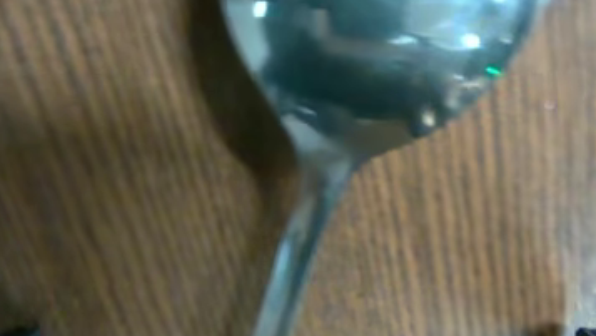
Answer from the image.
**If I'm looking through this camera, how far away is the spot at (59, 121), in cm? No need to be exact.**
I'd say 8 cm.

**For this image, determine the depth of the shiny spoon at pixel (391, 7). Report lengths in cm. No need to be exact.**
About 7 cm.

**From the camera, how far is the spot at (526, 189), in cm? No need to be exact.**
Approximately 9 cm.

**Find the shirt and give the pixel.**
I can't find the shirt in this picture.

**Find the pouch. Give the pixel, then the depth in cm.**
This photo doesn't show any pouch.

